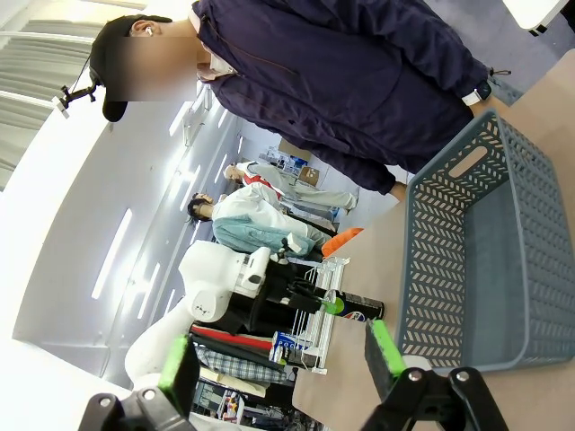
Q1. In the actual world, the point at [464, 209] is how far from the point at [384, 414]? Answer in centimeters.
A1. 53.1 centimeters.

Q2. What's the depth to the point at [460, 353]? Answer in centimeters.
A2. 42.7 centimeters.

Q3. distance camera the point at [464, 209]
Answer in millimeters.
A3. 521 millimeters.

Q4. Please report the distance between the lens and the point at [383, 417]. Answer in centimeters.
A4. 8.5 centimeters.

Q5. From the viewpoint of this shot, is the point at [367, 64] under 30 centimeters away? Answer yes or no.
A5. No.

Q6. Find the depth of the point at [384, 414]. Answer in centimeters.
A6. 8.6 centimeters.

